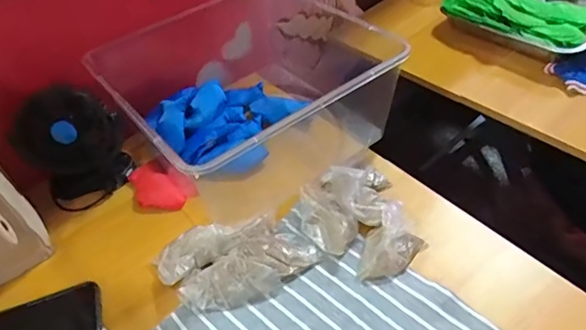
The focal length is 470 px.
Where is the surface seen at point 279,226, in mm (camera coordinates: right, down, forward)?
(-16, 71, 548)

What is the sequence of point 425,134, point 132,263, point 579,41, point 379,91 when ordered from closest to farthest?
point 132,263
point 379,91
point 579,41
point 425,134

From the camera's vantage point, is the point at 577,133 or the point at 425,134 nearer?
the point at 577,133

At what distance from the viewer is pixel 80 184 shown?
0.612 metres

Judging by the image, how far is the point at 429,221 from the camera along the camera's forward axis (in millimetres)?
556

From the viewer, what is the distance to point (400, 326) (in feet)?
1.479

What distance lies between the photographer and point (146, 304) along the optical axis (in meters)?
0.498

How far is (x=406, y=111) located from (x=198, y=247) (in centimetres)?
101.5

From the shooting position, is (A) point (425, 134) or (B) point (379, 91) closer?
(B) point (379, 91)

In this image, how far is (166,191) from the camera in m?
0.599

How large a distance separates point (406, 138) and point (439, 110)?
156 mm

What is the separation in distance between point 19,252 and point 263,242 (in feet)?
0.891

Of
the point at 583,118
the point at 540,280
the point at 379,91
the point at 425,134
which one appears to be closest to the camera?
the point at 540,280

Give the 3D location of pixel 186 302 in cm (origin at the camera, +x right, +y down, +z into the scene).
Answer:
(-10.9, 14.1, 48.3)

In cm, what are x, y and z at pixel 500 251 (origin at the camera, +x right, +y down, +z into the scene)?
(22.3, 9.3, 50.4)

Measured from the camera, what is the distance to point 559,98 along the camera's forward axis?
28.74 inches

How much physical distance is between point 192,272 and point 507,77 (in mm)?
610

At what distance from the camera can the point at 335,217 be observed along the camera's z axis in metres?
0.526

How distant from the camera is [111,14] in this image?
61.4 cm

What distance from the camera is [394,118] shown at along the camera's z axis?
1431 millimetres

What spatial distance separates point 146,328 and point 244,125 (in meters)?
0.300

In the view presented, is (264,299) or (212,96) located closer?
(264,299)

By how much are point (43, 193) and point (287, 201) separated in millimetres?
325
